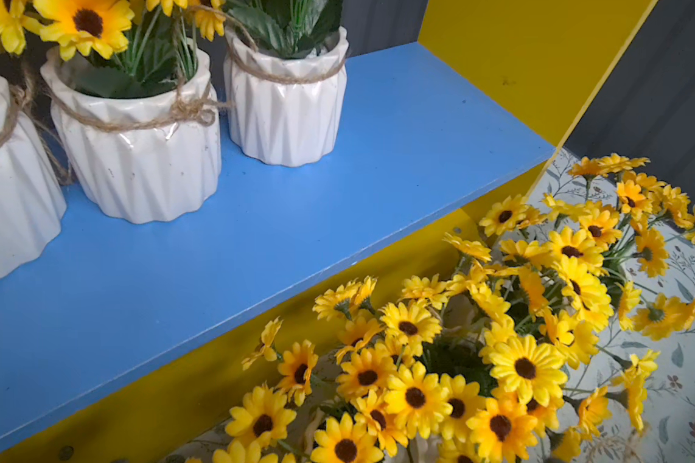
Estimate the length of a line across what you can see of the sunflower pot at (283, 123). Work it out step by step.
Physical size ~ 7.3 cm
Edge pixels: (286, 59), (293, 166)
Size in pixels = sqrt((293 - 286)**2 + (166 - 59)**2) = 107 px
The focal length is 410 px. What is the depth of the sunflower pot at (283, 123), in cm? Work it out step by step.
Distance from the camera = focal length * physical size / size in pixels = 410 * 7.3 / 107 = 28.0 cm
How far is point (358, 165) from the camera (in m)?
0.325
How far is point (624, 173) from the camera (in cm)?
35.3
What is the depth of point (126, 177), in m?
0.233
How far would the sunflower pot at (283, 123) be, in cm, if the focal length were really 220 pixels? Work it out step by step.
Distance from the camera = focal length * physical size / size in pixels = 220 * 7.3 / 107 = 15.0 cm
